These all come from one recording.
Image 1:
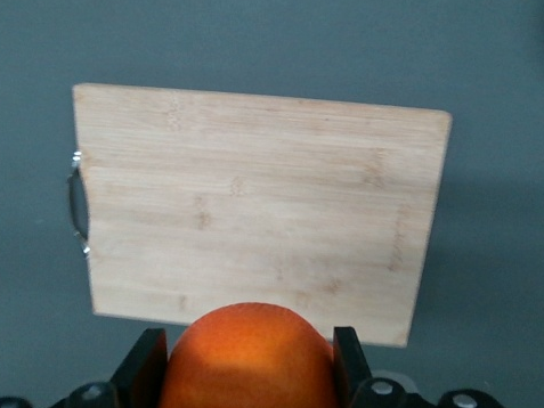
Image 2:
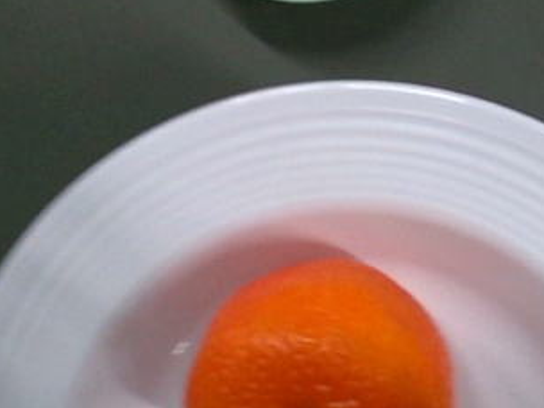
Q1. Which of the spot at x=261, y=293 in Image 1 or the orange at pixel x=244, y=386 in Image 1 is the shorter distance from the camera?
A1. The orange at pixel x=244, y=386 in Image 1 is closer to the camera.

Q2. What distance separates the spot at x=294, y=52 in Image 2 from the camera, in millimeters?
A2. 367 millimeters or so.

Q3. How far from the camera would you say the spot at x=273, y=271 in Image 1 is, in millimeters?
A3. Around 436 millimeters.

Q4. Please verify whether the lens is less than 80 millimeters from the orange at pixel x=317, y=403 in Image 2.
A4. no

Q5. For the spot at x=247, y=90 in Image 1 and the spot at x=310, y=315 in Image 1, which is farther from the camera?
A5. The spot at x=310, y=315 in Image 1 is more distant.

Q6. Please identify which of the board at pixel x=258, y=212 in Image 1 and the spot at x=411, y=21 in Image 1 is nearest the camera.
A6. The spot at x=411, y=21 in Image 1 is closer.

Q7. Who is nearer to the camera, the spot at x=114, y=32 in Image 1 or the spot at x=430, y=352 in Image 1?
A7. The nearer one is the spot at x=114, y=32 in Image 1.

